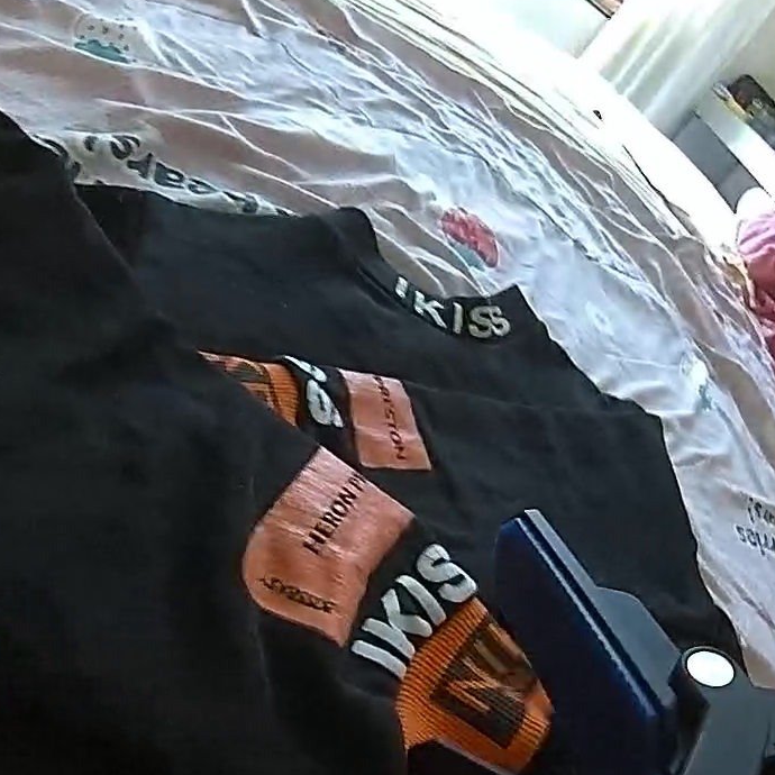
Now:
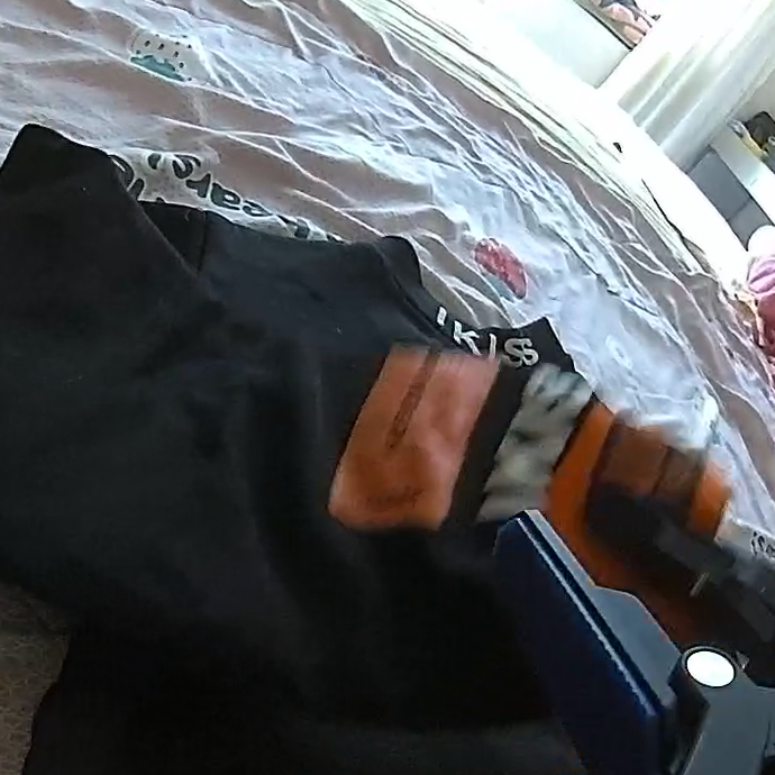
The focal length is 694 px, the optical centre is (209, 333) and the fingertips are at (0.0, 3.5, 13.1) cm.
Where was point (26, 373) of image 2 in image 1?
out of view
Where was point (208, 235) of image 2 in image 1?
[144, 215]
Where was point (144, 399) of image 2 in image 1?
[74, 385]
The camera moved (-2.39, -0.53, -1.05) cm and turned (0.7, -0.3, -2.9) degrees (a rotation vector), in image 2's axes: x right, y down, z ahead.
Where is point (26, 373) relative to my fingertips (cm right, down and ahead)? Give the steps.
Same point in image 1: out of view, so can't triangulate
Depth by eye ≈ 18.7 cm
Right of the camera ≈ -5.1 cm
Down from the camera ≈ 1.1 cm
From the fingertips = (right, down, depth) - fingertips = (-5.1, 1.1, 18.7) - (0.0, 3.5, 13.1) = (-5.1, -2.4, 5.6) cm
Would the fingertips close on that exact spot? no
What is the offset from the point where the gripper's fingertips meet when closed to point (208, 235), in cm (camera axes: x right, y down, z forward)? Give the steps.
Same point in image 1: (144, 215)
Lens distortion: small
With the camera's turn undone = (144, 215) rotated by (-0.7, 0.3, 2.9) degrees = (154, 221)
Parallax in x = 154 - 208 = -54 px
Pixels from centre = 154 - 209 = -55 px
Depth = (focal length × move right - pixels from centre × move ahead) / parallax = (694 × (-2.39) - (-55) × (-1.05)) / (-54) = (-1658.66 - 57.75) / (-54) = -1716.41 / (-54) = 31.8 cm
Right of the camera = (x - centre x) × depth / focal length = (208 - 209) × 31.8 / 694 = 0.0 cm
Down from the camera = (y - centre y) × depth / focal length = (235 - 333) × 31.8 / 694 = -4.5 cm
From the fingertips = (right, down, depth) - fingertips = (0.0, -4.5, 31.8) - (0.0, 3.5, 13.1) = (0.0, -8.0, 18.7) cm
Would the fingertips close on that exact spot? no
